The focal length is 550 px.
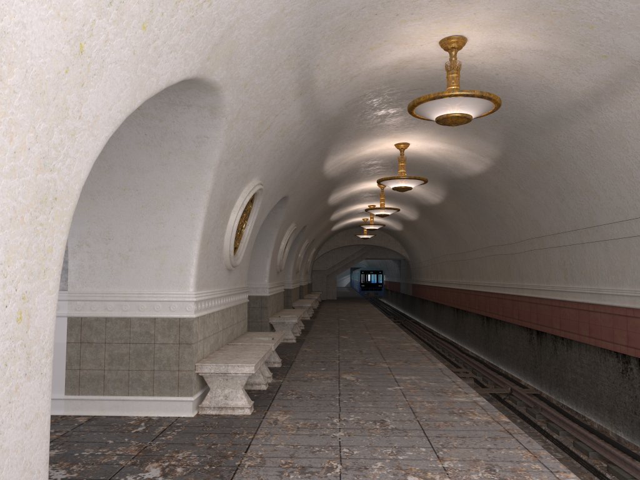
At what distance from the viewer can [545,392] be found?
1127 cm

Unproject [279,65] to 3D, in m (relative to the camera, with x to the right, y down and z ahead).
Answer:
(-0.36, -1.57, 4.98)

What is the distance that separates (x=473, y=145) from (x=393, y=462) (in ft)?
23.6

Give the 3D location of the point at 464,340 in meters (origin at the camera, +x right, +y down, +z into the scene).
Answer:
(4.82, 3.37, 18.48)

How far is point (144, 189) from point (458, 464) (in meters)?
3.74

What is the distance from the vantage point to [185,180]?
5.36 metres

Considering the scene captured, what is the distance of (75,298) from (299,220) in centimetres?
868

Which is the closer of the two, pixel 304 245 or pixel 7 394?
pixel 7 394

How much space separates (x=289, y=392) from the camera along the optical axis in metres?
6.66

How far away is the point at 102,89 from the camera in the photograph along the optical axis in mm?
2819

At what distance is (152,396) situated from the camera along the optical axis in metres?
5.52

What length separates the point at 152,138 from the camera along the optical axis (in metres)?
5.04

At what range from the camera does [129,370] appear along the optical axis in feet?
18.2

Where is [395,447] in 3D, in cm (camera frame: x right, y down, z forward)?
(62, 170, 453)

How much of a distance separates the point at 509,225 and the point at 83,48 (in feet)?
36.4

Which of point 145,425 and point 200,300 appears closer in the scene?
point 145,425

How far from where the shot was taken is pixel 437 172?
1297 cm

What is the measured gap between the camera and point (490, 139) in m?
9.38

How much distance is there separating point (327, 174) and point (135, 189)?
6550mm

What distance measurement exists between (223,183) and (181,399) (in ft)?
7.29

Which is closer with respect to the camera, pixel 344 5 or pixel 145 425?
pixel 344 5

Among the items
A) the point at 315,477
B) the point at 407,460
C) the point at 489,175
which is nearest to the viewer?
the point at 315,477

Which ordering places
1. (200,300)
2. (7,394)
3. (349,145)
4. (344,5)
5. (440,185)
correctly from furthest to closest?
1. (440,185)
2. (349,145)
3. (200,300)
4. (344,5)
5. (7,394)
